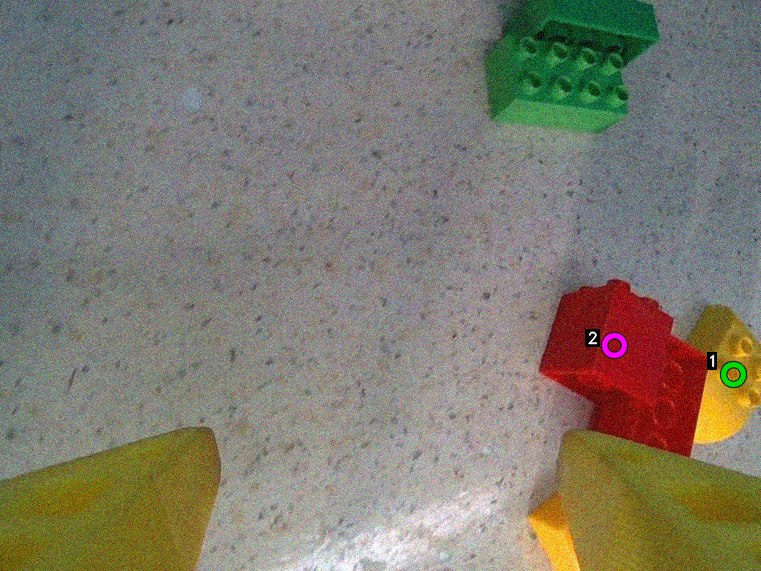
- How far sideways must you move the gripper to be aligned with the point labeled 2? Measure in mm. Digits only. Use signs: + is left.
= -86
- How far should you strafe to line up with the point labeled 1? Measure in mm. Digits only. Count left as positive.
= -156
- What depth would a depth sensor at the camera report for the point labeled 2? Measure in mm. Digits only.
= 174
